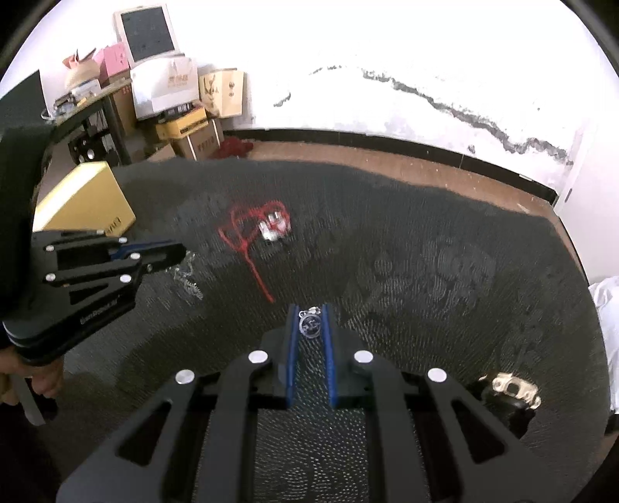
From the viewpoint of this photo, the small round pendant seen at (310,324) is 5.1 inches away.
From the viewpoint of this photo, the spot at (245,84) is 50.3 inches away.
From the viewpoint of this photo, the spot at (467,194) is 40.6 inches away.
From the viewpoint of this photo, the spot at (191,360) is 6.4 inches away.
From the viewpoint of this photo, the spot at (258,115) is 57.0 inches away.
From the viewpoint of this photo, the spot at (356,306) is 7.4 inches away.
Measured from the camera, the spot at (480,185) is 43.1 inches away.
